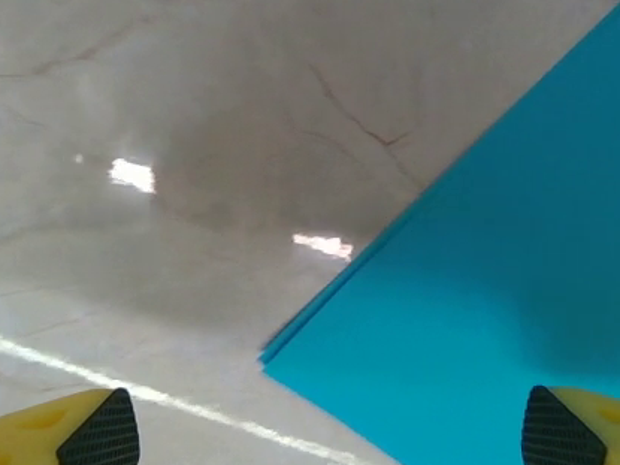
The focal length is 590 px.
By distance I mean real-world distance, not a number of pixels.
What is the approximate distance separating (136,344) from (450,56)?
0.255 ft

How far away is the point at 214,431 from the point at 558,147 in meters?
0.09

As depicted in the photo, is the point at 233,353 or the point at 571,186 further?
the point at 233,353

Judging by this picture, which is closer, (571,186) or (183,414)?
(571,186)

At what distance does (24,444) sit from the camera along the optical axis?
0.07m

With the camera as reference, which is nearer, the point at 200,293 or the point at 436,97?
the point at 436,97

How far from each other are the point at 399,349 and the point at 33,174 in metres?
0.07

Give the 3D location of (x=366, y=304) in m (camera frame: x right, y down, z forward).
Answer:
(0.010, 0.012, 0.103)

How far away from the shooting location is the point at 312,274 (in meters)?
0.10

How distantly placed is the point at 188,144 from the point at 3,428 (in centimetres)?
4.8

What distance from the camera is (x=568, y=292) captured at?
0.10 meters

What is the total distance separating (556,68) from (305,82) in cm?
3.6

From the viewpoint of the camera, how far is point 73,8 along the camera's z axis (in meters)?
0.09

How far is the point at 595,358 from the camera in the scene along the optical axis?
10.1 centimetres

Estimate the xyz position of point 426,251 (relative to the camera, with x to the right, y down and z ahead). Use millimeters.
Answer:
(19, 3, 97)

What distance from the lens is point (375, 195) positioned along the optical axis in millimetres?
93

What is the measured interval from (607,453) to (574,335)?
0.107 feet

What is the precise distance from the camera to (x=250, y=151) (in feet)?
0.31

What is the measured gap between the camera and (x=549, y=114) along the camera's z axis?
84mm

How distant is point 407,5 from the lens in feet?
0.26

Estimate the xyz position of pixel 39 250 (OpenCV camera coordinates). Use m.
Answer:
(-0.049, 0.003, 0.108)
